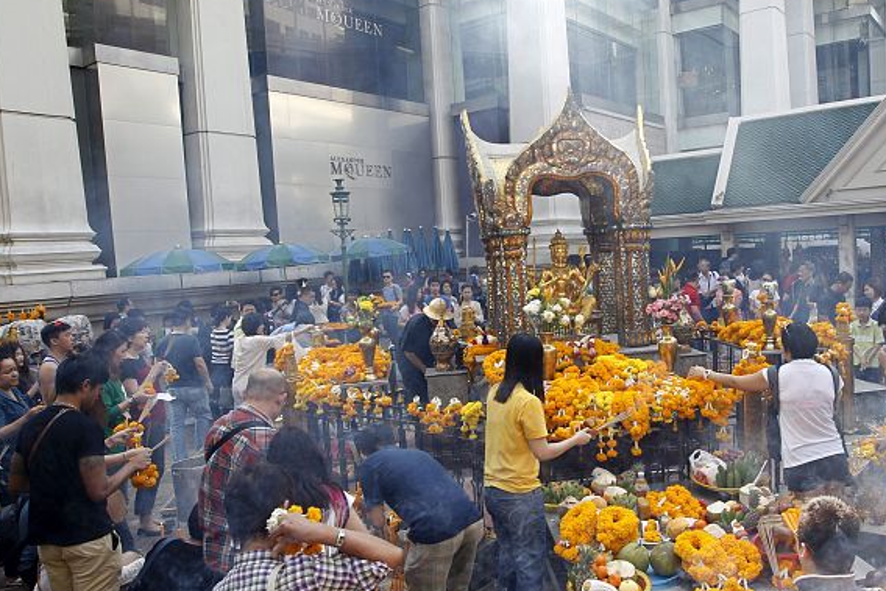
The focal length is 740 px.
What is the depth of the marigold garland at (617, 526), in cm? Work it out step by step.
Endpoints: (615, 505), (615, 553)
Physical span ≈ 28.2 cm
Span in pixels = 553 - 505 = 48 px
Depth = focal length * physical span / span in pixels = 740 * 28.2 / 48 = 434.8 cm
